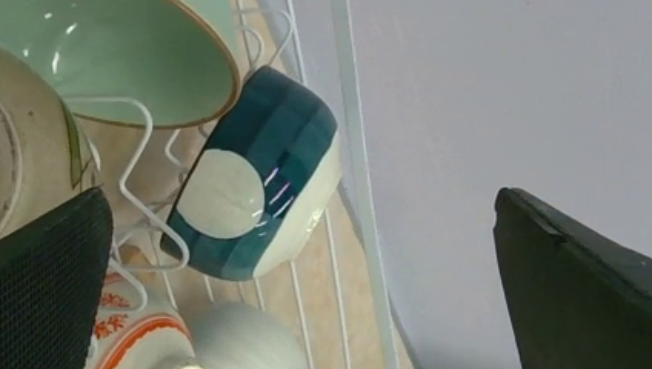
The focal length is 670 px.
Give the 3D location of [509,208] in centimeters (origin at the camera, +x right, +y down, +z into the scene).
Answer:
(3.8, 0.5, 13.9)

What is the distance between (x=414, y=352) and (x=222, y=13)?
79.8 cm

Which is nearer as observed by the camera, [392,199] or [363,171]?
[363,171]

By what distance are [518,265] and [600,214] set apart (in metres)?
0.492

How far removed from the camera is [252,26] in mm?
485

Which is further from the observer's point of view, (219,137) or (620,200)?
(620,200)

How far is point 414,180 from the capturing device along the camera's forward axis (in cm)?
63.6

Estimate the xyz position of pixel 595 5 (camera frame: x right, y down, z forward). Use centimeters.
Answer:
(17.5, -11.7, 42.7)

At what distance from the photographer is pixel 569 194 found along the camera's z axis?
57.7 centimetres

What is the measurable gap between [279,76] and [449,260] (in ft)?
1.468

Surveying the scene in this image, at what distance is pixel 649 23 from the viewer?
0.425m

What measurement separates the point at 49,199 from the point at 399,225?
0.559 m

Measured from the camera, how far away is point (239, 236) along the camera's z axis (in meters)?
0.307

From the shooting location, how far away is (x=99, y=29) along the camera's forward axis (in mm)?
254

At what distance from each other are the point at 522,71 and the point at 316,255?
246 millimetres

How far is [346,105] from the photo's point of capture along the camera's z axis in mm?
383

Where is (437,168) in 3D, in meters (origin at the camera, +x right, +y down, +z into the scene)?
(0.101, -0.016, 0.610)

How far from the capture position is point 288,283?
569mm

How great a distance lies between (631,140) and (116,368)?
40.4cm

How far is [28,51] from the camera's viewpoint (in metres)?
0.247

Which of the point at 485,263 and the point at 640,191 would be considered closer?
the point at 640,191

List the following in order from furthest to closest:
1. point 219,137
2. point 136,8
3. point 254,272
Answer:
point 254,272, point 219,137, point 136,8

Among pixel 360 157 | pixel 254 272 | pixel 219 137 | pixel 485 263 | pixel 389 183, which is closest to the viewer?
pixel 219 137
